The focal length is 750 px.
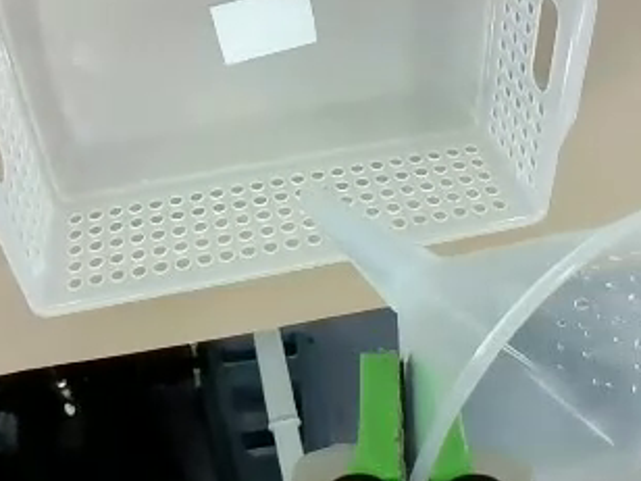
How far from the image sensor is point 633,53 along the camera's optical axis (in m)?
0.44

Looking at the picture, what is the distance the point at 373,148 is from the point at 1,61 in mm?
220

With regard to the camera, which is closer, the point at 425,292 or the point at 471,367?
the point at 471,367

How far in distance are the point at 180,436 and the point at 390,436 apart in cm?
162.2

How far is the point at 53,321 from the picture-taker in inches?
19.53

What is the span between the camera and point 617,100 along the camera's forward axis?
46.2cm

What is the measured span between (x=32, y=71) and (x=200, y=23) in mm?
92

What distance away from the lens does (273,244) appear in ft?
1.34

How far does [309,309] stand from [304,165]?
13.3cm

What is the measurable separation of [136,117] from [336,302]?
212 mm

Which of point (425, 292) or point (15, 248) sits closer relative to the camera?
point (425, 292)

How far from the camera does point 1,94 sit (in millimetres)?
346

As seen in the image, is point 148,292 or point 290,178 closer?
point 148,292

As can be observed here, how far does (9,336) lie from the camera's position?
1.628 ft

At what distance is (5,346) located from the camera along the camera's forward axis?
0.50m

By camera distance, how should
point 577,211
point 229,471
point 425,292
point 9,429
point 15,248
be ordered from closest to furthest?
point 425,292, point 15,248, point 577,211, point 229,471, point 9,429

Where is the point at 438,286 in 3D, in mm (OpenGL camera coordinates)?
(24, -9, -150)

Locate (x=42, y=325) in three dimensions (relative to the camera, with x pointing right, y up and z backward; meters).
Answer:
(-0.192, -0.060, -0.495)

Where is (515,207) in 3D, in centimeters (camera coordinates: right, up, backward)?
(11.0, 1.9, -41.7)

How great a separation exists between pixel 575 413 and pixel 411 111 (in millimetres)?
293

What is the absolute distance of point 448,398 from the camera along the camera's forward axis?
0.12m

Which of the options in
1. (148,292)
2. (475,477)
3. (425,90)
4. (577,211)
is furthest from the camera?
(577,211)

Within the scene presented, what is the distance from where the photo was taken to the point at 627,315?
0.533 ft
